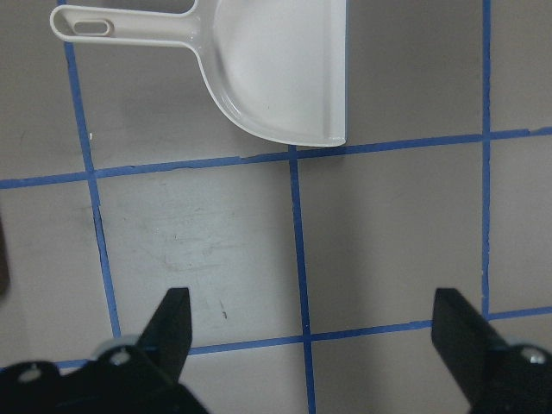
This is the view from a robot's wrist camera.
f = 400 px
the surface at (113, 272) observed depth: 48.3cm
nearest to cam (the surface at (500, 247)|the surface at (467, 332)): The surface at (467, 332)
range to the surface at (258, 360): 50.1cm
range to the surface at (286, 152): 48.3cm
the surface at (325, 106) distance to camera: 45.9cm
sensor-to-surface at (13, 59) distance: 45.9cm
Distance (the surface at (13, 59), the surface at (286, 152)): 33.5cm
